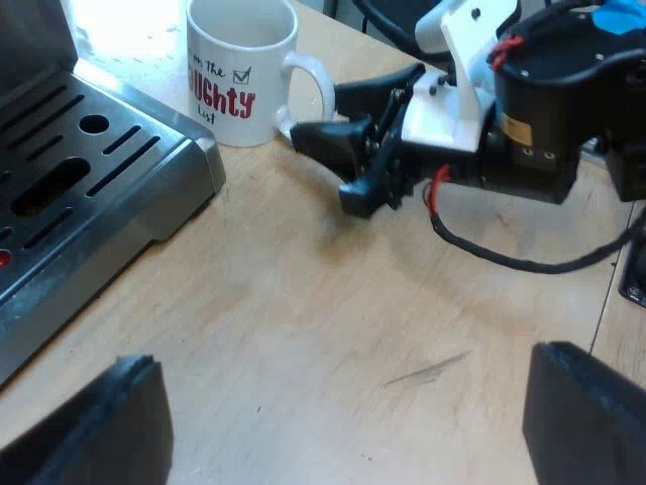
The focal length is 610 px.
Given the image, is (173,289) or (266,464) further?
(173,289)

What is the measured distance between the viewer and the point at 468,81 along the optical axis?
0.346 meters

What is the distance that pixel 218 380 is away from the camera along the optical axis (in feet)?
1.231

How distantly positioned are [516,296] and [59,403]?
31.4 cm

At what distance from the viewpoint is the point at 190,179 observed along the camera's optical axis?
0.411 meters

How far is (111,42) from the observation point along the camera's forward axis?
21.57 inches

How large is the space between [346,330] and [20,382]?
0.651 ft

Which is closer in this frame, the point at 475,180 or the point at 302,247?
the point at 475,180

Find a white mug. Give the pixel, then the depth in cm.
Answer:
[241, 71], 43.0 cm

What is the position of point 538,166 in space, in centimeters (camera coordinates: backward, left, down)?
(-33.6, -11.3, -5.0)

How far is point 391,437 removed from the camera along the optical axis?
1.221 ft

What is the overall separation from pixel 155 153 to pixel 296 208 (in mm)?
116

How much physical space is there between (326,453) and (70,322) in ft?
0.578

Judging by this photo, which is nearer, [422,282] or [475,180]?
[475,180]

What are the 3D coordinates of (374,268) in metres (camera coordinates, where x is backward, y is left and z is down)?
(-0.448, -0.032, 0.008)

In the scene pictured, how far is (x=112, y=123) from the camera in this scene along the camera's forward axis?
40.8cm

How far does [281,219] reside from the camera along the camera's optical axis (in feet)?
1.509

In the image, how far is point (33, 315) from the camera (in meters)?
0.331
